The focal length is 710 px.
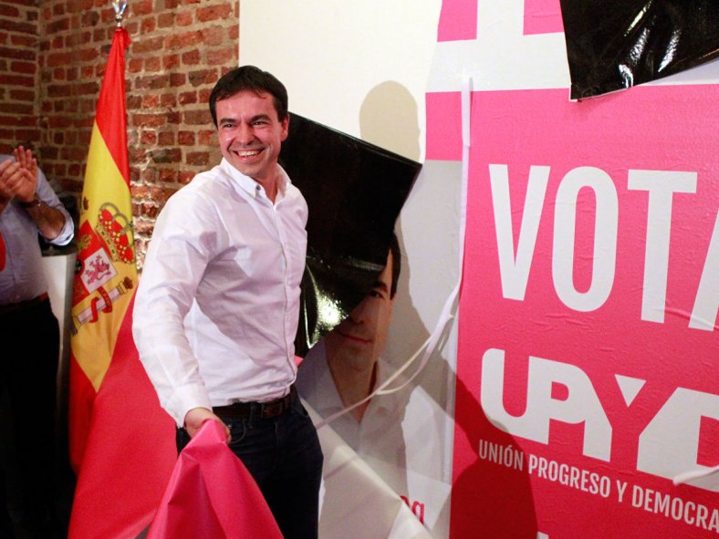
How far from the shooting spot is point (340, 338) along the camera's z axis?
7.17 feet

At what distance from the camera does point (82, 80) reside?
333cm

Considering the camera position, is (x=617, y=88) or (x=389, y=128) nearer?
(x=617, y=88)

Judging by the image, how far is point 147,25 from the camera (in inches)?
113

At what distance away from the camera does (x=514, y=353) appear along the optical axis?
6.03 feet

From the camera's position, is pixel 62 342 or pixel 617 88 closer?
pixel 617 88

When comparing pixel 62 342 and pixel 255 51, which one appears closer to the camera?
pixel 255 51

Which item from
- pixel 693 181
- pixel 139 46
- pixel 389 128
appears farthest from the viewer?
pixel 139 46

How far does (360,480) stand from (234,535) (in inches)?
31.7

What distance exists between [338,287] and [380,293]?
12cm

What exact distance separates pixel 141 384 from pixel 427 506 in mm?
1033

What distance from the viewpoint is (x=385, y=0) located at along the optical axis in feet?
6.59

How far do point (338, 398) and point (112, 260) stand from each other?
3.56 feet

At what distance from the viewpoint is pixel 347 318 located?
2158mm

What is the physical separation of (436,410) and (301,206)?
0.73 m

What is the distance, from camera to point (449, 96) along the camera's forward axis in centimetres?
190

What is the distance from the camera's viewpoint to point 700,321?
1.55m

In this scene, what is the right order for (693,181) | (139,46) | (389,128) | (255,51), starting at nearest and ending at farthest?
(693,181), (389,128), (255,51), (139,46)

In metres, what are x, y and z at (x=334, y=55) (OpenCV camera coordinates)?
(-0.08, -0.65, 2.16)

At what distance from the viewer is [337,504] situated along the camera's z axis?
2120 mm

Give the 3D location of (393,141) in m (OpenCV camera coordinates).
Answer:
(0.10, -0.37, 2.03)

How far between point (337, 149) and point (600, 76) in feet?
2.55

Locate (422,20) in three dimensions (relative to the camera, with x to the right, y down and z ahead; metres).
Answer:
(0.17, -0.68, 1.92)
